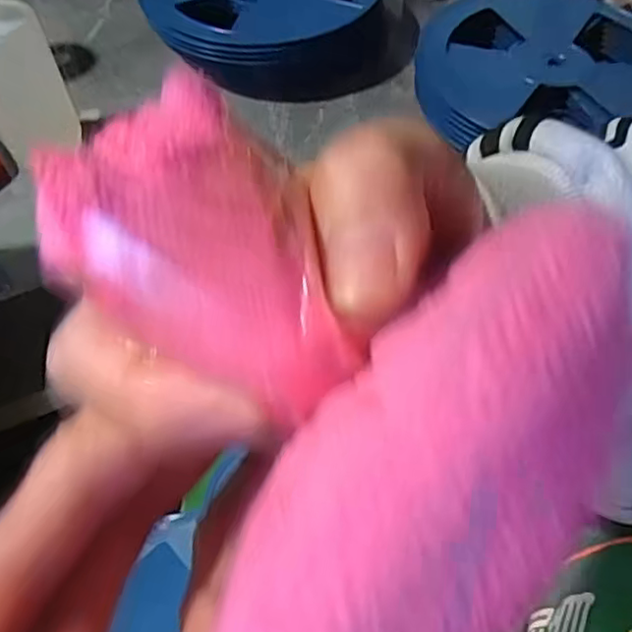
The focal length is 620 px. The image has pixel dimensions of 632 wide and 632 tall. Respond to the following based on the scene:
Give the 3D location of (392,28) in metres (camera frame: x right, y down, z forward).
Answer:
(0.114, -0.427, 0.907)

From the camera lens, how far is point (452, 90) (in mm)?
719

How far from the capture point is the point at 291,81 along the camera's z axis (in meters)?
0.808

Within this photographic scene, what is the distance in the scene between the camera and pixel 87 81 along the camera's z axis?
2.791 feet

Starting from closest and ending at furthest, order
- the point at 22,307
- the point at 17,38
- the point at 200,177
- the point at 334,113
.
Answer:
the point at 200,177, the point at 17,38, the point at 22,307, the point at 334,113

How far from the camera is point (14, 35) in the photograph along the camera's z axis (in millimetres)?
646

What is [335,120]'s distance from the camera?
2.614 feet

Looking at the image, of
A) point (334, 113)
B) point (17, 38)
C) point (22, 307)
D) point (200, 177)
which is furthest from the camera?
point (334, 113)

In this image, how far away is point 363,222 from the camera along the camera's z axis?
104mm

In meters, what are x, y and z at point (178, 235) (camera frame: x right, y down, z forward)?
(-0.020, -0.012, 0.092)

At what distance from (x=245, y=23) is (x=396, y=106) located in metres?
0.225

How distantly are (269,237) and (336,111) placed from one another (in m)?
0.754

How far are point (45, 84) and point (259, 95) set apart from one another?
0.261 meters

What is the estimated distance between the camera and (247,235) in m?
0.096

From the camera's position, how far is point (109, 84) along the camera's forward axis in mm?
856

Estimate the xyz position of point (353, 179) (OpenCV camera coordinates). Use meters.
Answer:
(0.007, -0.024, 0.107)

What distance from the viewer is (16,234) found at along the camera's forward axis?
2.324 ft

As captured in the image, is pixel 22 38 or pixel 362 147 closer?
pixel 362 147

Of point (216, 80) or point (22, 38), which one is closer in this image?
point (22, 38)

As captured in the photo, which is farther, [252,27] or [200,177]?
[252,27]

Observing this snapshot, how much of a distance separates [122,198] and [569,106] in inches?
30.72

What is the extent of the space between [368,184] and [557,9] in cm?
87.0

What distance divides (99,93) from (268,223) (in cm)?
84.1
